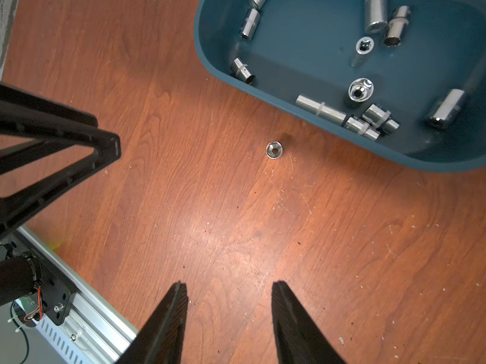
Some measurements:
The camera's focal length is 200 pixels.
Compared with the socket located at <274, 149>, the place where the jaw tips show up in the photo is lower.
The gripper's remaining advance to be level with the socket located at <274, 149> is 15cm.
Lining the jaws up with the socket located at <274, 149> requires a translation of 4cm right and 2cm up.
